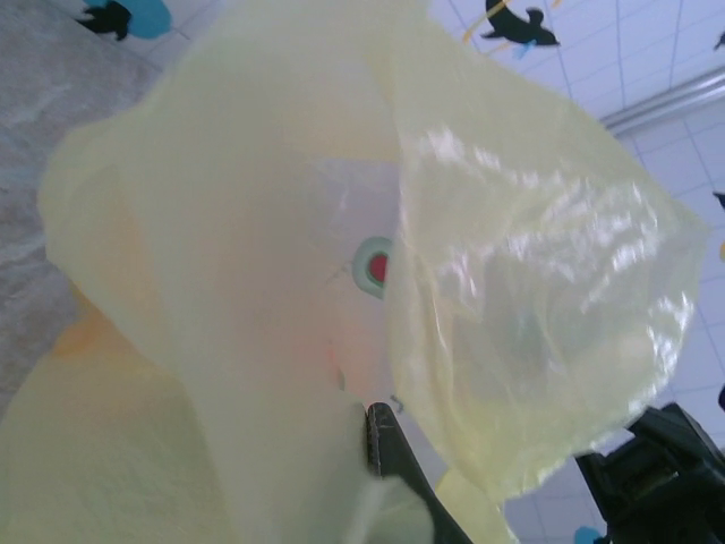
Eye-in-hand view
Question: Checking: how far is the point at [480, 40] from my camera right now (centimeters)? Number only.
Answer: 54.2

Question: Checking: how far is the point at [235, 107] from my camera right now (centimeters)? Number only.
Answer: 17.4

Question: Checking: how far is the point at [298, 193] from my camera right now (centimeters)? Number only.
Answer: 17.1

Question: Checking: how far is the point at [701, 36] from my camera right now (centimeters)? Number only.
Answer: 59.9

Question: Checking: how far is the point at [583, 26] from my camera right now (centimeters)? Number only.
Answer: 54.9

